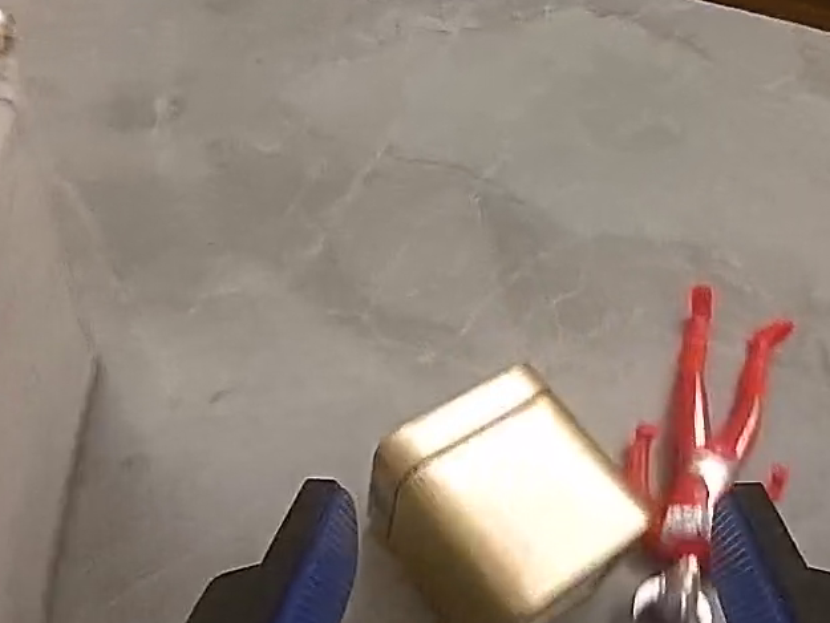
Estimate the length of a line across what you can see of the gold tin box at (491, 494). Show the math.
True span ≈ 5.4 cm
Edges: (433, 410), (570, 606)
Span in pixels = √((570 − 433)² + (606 − 410)²) = 239 px
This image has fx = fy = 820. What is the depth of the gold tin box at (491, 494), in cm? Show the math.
Depth = focal length × true span ÷ span in pixels = 820 × 5.4 ÷ 239 = 18.5 cm
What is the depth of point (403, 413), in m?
0.237
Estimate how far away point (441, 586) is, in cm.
18.8
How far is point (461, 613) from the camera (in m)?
0.186
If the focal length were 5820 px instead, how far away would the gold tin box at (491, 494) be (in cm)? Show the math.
Depth = focal length × true span ÷ span in pixels = 5820 × 5.4 ÷ 239 = 131.5 cm
